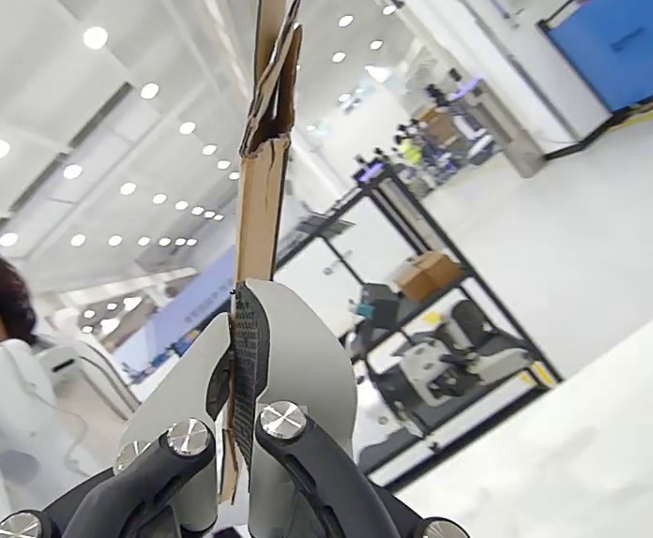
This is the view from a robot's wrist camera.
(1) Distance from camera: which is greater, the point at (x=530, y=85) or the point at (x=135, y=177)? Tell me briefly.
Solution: It's the point at (x=135, y=177).
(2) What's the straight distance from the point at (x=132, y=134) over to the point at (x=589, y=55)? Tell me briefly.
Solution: Best guess: 4.35 m.
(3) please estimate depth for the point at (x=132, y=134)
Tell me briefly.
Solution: It's 4.88 m away.
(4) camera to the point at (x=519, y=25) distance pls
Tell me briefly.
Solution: Looks like 3.87 m.
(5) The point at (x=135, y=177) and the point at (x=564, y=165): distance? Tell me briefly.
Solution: About 4.62 m apart.
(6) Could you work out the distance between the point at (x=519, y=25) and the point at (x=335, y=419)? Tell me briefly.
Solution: Approximately 4.50 m.
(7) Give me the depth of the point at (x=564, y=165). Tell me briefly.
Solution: About 4.31 m from the camera.
